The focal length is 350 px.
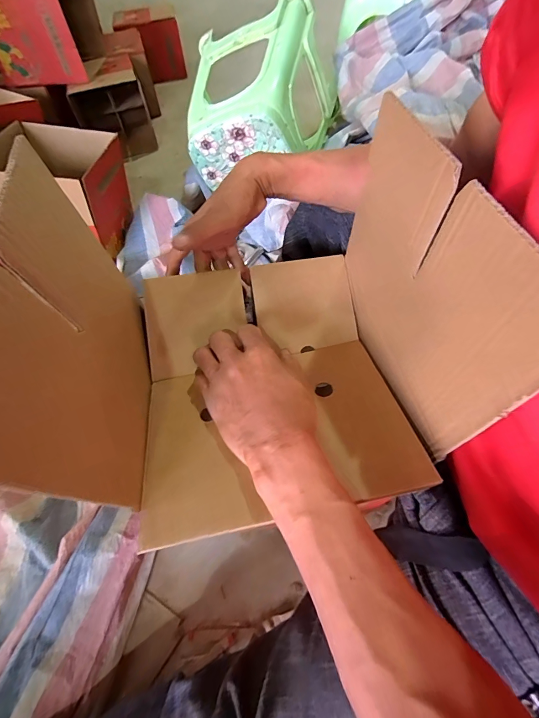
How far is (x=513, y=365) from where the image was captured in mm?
198

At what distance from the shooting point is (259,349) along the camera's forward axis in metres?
0.323

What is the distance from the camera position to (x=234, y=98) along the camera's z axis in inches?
32.83

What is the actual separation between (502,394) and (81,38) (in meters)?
1.963

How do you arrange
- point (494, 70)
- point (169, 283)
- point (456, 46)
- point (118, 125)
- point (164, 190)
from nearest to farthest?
point (494, 70) → point (169, 283) → point (456, 46) → point (164, 190) → point (118, 125)

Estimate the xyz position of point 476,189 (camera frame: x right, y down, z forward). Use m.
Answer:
(0.116, -0.097, 0.192)

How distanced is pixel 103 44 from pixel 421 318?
1.976m

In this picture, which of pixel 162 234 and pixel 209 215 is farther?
pixel 162 234

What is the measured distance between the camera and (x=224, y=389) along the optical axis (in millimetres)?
324

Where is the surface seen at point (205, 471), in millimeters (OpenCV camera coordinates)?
(-57, 96, 313)

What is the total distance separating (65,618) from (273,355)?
575 millimetres

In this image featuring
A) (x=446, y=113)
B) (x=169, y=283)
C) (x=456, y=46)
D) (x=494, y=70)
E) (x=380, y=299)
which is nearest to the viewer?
(x=494, y=70)

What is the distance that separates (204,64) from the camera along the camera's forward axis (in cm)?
98.5

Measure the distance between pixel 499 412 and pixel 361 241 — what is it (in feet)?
0.735

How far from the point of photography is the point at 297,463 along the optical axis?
26.2 centimetres

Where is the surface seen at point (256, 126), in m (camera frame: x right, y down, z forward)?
(-0.033, -0.585, 0.822)

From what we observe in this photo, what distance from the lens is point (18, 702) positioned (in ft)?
1.717

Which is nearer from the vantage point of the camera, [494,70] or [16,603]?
[494,70]

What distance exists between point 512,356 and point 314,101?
2.080 meters

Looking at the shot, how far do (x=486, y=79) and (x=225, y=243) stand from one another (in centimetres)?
29.8

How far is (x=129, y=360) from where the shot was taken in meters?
0.319

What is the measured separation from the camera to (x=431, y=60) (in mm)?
913

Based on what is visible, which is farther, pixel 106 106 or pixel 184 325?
pixel 106 106
